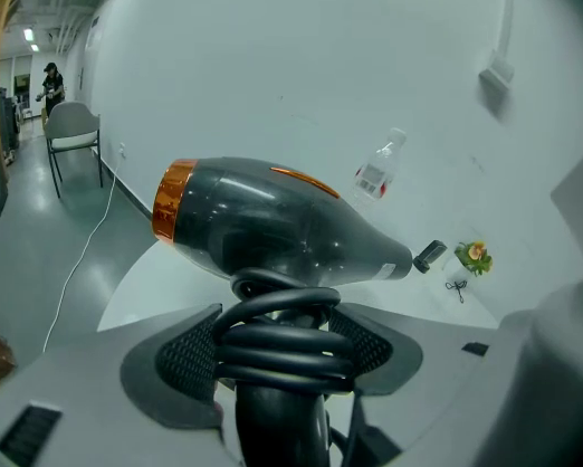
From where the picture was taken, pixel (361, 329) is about eight centimetres away.
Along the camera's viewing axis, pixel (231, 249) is ten centimetres out.
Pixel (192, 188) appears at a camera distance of nine centimetres.
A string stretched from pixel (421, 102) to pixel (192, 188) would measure fifty-three centimetres.
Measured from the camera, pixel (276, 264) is ten centimetres away.
